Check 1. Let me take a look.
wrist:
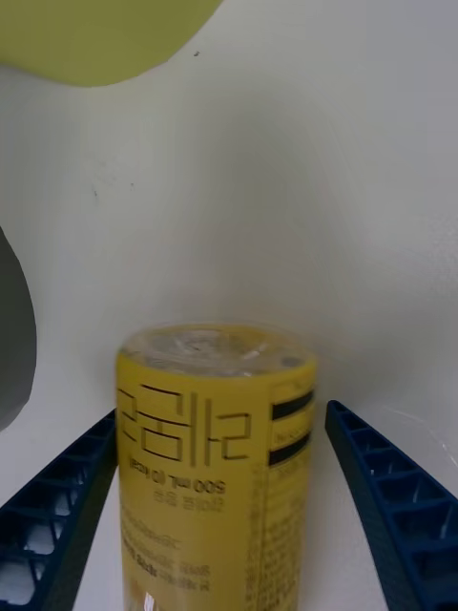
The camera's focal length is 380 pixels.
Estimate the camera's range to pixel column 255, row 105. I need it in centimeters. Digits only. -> 13.8
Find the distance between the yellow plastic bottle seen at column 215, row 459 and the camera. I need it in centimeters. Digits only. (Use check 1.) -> 9.4
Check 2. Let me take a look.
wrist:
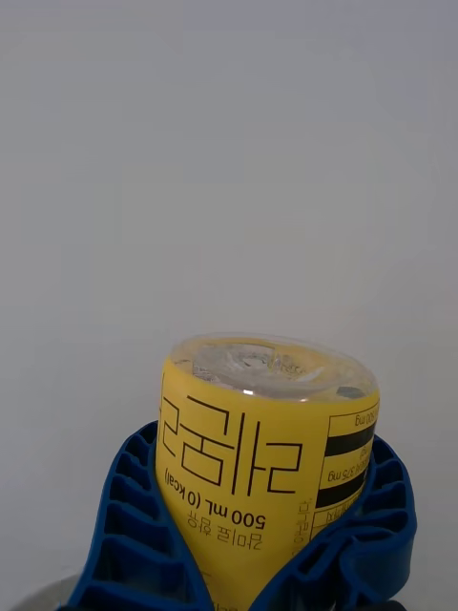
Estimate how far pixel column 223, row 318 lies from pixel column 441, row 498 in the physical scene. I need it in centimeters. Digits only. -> 20.3
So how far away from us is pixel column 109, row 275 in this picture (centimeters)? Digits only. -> 29.9
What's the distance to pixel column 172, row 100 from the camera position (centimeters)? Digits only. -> 29.0
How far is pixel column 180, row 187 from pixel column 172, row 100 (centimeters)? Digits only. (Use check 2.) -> 7.1
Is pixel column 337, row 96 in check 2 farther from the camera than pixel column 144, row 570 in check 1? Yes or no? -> Yes
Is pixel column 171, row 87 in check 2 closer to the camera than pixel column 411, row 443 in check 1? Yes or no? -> No
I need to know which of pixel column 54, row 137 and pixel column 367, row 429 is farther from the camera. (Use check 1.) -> pixel column 54, row 137
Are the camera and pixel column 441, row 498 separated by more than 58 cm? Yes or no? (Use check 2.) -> No
